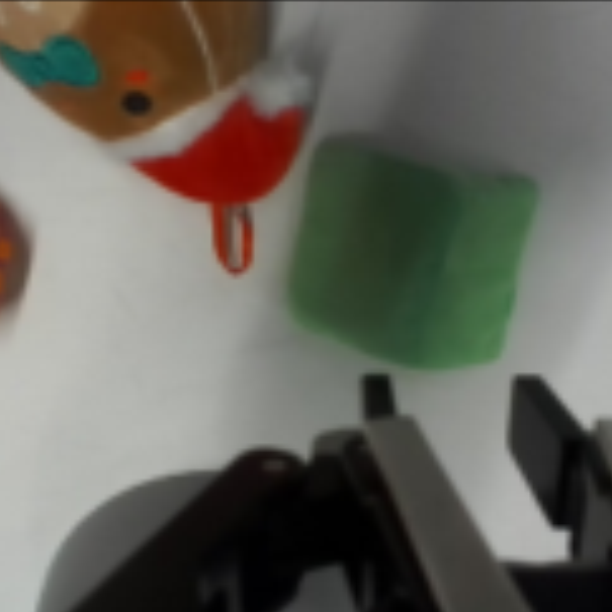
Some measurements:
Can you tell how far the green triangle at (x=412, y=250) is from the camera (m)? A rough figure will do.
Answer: 0.23 metres
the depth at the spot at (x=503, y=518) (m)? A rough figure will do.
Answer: 0.31 metres
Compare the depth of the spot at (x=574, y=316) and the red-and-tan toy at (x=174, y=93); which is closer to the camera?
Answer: The red-and-tan toy at (x=174, y=93)
